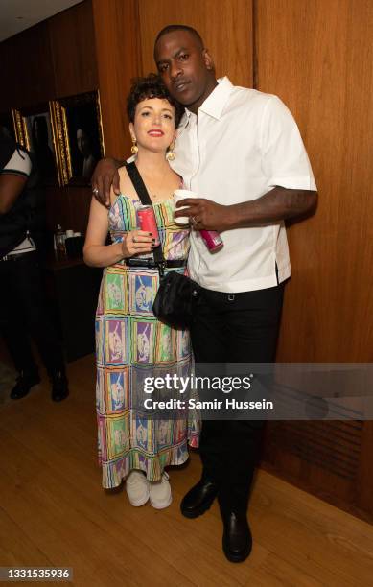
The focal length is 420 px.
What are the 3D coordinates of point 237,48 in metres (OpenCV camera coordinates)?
(0.19, -0.92, 1.59)

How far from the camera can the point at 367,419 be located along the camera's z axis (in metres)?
1.68

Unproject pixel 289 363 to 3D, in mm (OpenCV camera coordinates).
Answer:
(451, 309, 1854)

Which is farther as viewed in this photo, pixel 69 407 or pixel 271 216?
pixel 69 407

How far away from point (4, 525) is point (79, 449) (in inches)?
20.7

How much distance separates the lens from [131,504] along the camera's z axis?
1.92 metres

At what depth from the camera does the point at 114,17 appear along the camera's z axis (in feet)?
6.29

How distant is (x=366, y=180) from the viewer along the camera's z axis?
1446 millimetres

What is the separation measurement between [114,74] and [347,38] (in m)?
1.09

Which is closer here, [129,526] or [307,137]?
[307,137]

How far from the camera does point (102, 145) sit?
3.17 m

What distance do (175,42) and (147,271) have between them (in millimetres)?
791

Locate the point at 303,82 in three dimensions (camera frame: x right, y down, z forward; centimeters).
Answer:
(41, -74, 148)

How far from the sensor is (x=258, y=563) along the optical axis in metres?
1.62

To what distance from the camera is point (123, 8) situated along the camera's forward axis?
1885 millimetres

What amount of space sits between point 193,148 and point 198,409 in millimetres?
1123

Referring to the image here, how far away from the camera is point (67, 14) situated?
3098 millimetres

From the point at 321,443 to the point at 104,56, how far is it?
6.71 ft

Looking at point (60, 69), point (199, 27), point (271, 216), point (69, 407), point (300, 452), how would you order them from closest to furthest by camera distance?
point (271, 216), point (199, 27), point (300, 452), point (69, 407), point (60, 69)

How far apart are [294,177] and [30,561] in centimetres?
174

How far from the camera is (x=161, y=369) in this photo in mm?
1747

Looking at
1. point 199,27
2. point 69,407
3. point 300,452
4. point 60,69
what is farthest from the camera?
point 60,69

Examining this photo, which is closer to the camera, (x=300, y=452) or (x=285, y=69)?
(x=285, y=69)
